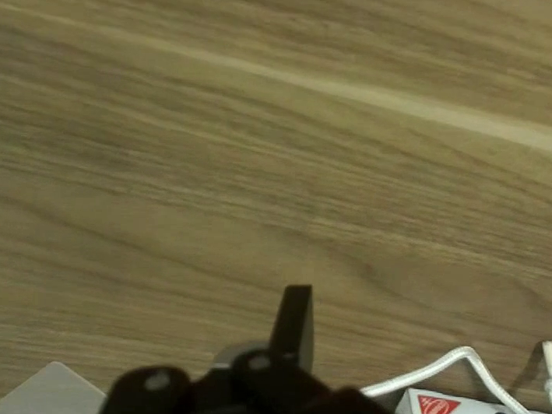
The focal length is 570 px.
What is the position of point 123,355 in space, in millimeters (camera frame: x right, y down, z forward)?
(-86, 85, 341)

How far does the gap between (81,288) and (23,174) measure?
0.219 ft

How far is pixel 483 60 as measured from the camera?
252 mm

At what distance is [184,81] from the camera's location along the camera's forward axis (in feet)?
0.874

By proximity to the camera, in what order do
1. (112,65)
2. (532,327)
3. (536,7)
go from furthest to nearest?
(532,327) > (112,65) > (536,7)

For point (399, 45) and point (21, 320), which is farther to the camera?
point (21, 320)

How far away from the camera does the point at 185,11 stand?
0.253 meters

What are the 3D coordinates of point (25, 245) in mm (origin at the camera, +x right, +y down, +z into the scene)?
(-124, 20, 310)

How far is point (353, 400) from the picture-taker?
0.094 meters

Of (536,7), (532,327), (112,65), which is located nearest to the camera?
(536,7)

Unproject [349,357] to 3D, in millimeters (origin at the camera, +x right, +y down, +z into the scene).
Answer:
(44, 90, 335)

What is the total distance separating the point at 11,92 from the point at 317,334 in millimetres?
194

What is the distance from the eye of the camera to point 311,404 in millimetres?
95

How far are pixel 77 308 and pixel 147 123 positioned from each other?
117 millimetres

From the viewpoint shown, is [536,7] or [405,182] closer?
[536,7]

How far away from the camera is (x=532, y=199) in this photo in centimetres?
28.1

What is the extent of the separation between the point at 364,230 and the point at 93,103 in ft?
0.466

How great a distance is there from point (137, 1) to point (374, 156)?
12.3 cm

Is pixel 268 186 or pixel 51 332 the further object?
pixel 51 332

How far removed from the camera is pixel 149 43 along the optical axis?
260mm

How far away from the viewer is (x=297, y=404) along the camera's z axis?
9.8cm

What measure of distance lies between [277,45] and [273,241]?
0.100m

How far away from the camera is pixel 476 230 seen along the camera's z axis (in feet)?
0.957
